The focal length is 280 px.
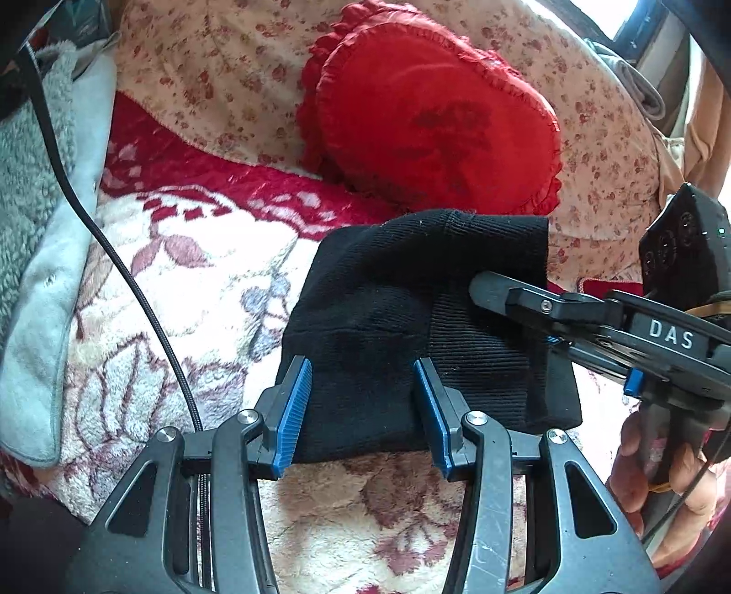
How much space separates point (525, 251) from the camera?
0.12 meters

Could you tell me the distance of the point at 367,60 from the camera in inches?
9.80

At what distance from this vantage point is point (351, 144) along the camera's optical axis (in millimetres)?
316

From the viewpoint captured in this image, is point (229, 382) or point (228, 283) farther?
point (228, 283)

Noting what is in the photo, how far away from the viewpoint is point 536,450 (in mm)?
64

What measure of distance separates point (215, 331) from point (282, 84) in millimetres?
397

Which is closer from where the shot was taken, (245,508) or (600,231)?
(245,508)

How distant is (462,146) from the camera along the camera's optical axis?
30.6 centimetres

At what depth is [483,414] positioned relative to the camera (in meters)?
0.08

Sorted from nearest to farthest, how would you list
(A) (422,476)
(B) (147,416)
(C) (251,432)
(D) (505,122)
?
(C) (251,432)
(B) (147,416)
(A) (422,476)
(D) (505,122)

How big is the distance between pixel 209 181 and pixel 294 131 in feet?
0.60

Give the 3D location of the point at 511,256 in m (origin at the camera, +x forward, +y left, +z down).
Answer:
(0.120, -0.072, -0.021)

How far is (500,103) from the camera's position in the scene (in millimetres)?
271

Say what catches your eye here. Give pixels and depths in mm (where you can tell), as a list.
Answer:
- black ribbed pants (425, 320): 134 mm
- red heart-shaped cushion (434, 114): 282 mm
- black cable (137, 293)
- floral fleece blanket (192, 283): 184 mm
- grey fleece garment (41, 206)

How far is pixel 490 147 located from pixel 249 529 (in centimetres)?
41.2

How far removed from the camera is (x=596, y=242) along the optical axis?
49.7cm

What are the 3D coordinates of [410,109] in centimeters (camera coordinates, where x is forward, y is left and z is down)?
(28.0, -5.9, -22.8)

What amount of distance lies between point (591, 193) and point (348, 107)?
0.60m
